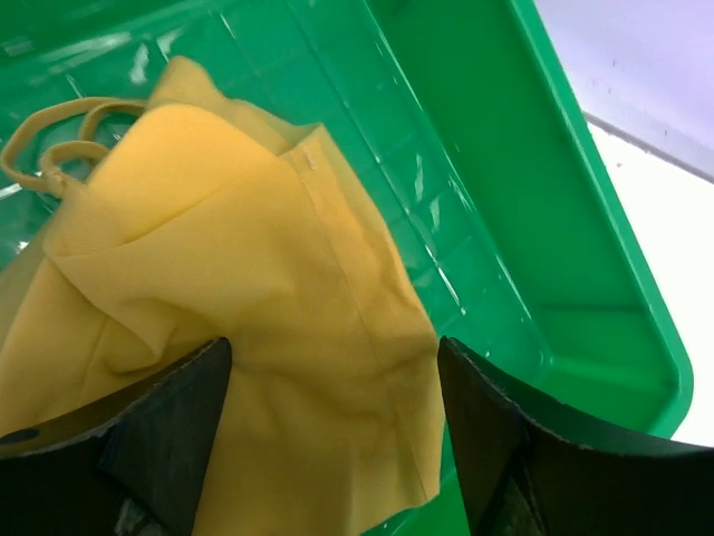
The gripper should back off from the tray at (536,223); which way should it move sideways?
Answer:
left
For the tray at (536,223) to reach the location of the yellow garment at (222,325), what distances along the camera's left/right, up/down and forward/back are needed? I need it in m.
Answer:
left: 0.114 meters, down: 0.036 meters and back: 0.052 meters
